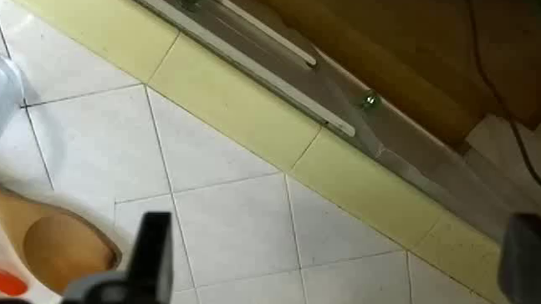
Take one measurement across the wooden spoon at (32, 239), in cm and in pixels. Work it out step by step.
Physical size ≈ 5.7 cm
Opposite edges: (18, 257), (58, 207)
Size in the image = √((58 - 18)² + (257 - 207)²) = 64 px
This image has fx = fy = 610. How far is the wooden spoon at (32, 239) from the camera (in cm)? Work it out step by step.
Distance = focal length × physical size / size in the image = 610 × 5.7 / 64 = 54.3 cm
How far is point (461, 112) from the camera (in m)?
1.530
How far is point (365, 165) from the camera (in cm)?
57.4
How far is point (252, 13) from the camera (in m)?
0.941
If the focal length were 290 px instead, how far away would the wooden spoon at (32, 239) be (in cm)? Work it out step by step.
Distance = focal length × physical size / size in the image = 290 × 5.7 / 64 = 25.8 cm
